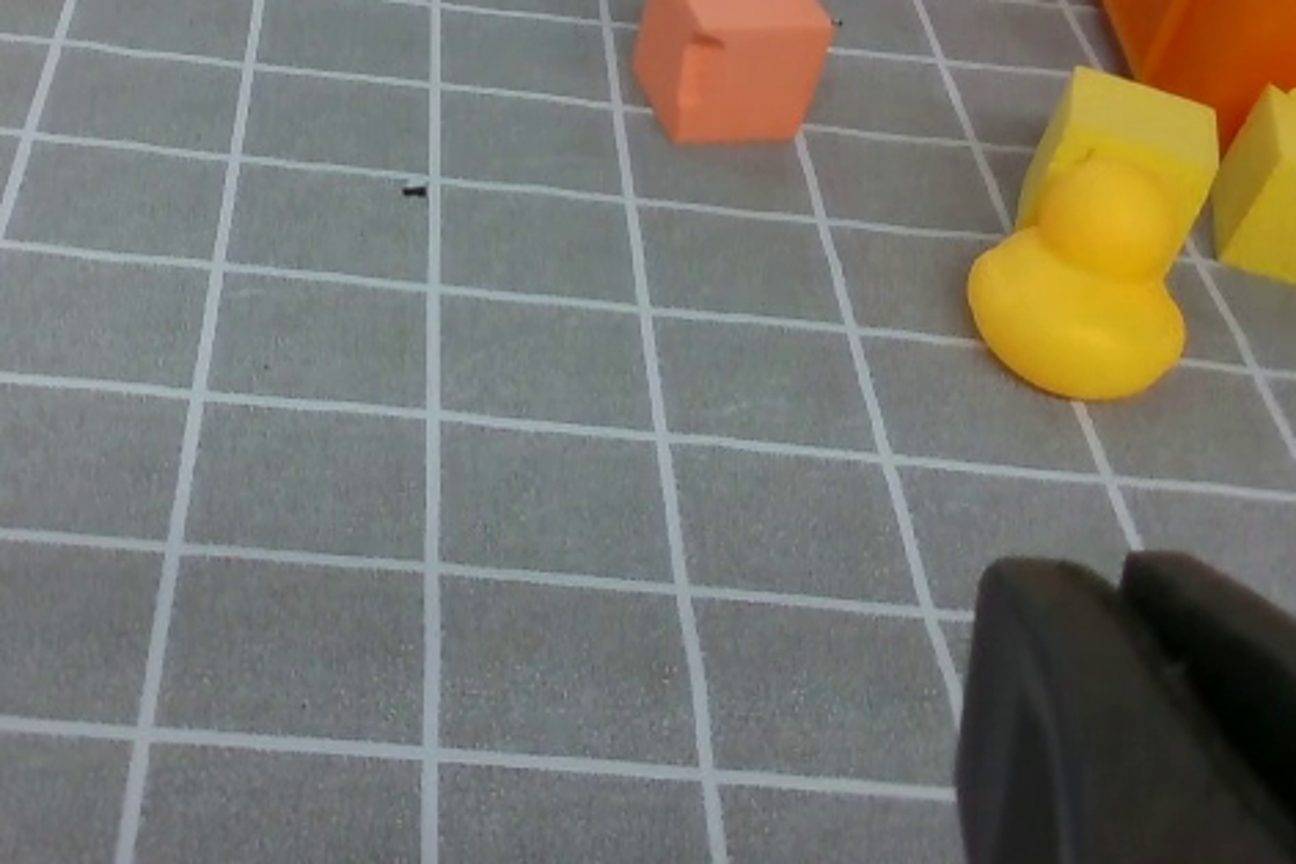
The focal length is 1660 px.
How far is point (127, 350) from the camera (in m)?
0.360
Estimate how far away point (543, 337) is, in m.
0.381
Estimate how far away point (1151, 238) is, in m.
0.379
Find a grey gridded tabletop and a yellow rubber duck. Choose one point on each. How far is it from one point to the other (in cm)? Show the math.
Grey gridded tabletop: pixel (133, 400), depth ~ 35.0 cm
Yellow rubber duck: pixel (1085, 295), depth ~ 38.0 cm
Difference across the image ~ 21.2 cm
Depth difference = 38.0 - 35.0 = 3.0 cm
Total distance = sqrt(difference across the image**2 + depth difference**2) = sqrt(21.2**2 + 3.0**2) = 21.4 cm
